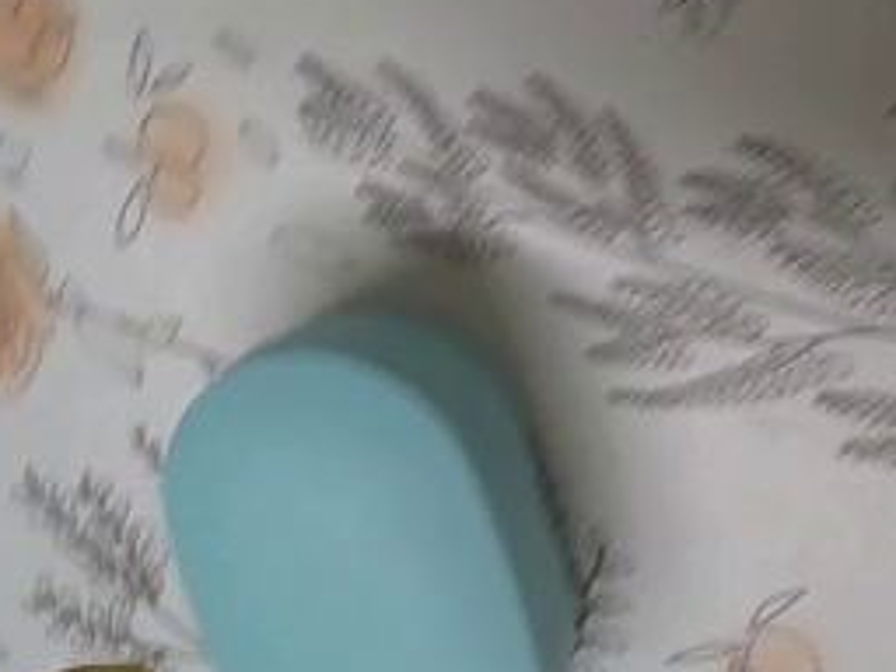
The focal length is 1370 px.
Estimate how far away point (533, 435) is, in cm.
17.1
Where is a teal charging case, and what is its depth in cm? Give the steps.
Location: (369, 551)
Endpoints: (205, 630), (554, 514)
Apparent size = sqrt((554 - 205)^2 + (630 - 514)^2) = 368 px
Physical size ≈ 4.2 cm
Depth = focal length * physical size / apparent size = 1370 * 4.2 / 368 = 15.6 cm
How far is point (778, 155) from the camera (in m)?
0.16
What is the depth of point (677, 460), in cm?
16.7
